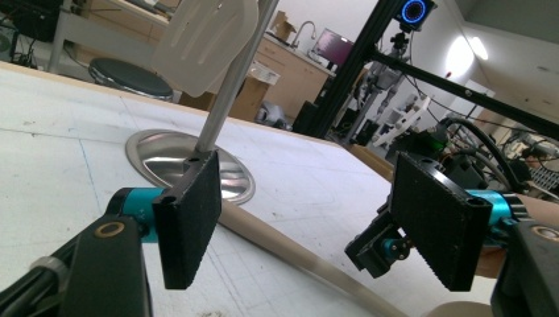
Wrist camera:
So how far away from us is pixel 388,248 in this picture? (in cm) 24.8 centimeters
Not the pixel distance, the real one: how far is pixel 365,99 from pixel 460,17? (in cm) 306.0 centimeters
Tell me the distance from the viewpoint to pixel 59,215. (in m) 0.186 meters
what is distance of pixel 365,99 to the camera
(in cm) 370.3 centimeters
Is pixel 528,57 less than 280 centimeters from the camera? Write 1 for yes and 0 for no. 0
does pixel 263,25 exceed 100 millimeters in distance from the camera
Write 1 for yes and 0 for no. 1
